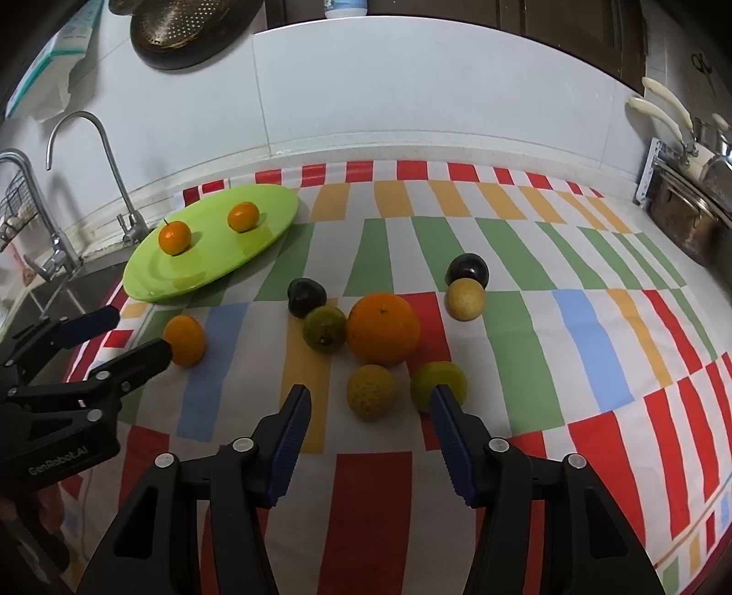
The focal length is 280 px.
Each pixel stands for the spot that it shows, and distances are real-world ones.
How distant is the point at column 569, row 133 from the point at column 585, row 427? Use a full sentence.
In the real scene, the point at column 585, row 427 and the point at column 569, row 133 are separated by 18.6 in, point to point.
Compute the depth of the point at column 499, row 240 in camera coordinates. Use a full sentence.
Seen from the camera, the point at column 499, row 240 lies at a depth of 9.7 in.
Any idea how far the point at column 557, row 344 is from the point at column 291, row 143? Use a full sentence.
Taking depth into account, the point at column 557, row 344 and the point at column 291, row 143 are 16.1 in apart.
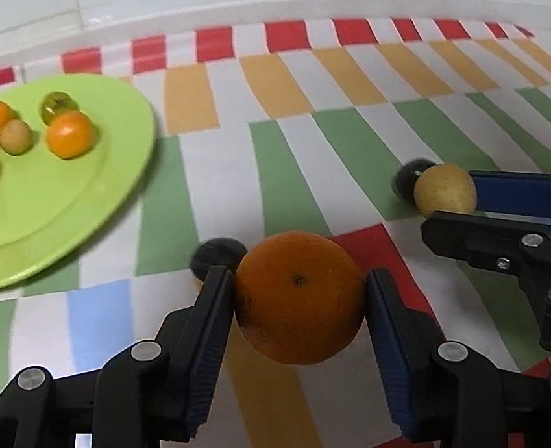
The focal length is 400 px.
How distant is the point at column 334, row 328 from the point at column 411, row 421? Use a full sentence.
In the real scene, the point at column 411, row 421 and the point at column 334, row 328 are separated by 1.7 in, point to point.
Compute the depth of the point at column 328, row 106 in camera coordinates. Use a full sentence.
Seen from the camera, the point at column 328, row 106 lies at a depth of 11.7 in.
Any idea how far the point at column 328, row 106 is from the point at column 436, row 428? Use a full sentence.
Taking depth into account, the point at column 328, row 106 and the point at column 436, row 428 are 10.4 in apart.
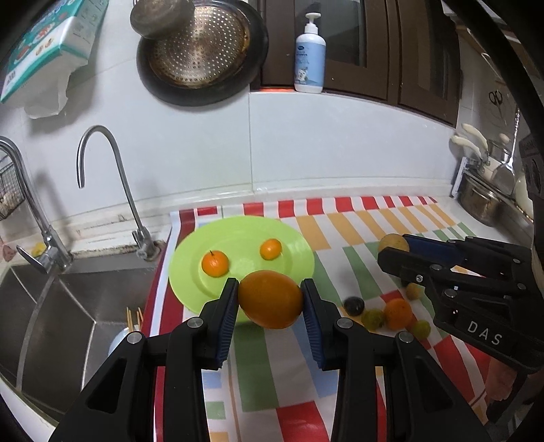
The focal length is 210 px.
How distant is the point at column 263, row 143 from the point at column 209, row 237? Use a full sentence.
In the real scene, the point at column 209, row 237 and the point at column 263, row 143 are separated by 8.1 in, point to point.
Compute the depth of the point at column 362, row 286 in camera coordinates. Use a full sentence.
Seen from the camera, the point at column 362, row 286 lies at a depth of 11.1 in.
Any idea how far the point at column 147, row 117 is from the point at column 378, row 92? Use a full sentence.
Taking depth into account, the point at column 147, row 117 and the point at column 378, row 92 are 21.2 in apart.
